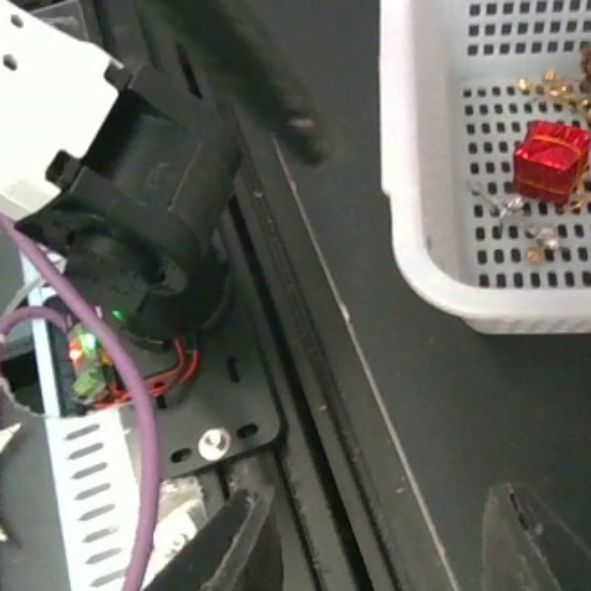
Because of the red gift box at pixel (553, 156), which side of the frame is the safe lane, right or left?
(A) right
(B) left
Answer:
B
With x increasing rightward, is the step dx from the red gift box at pixel (553, 156) to the image centre positive?
(A) no
(B) yes
Answer:
A
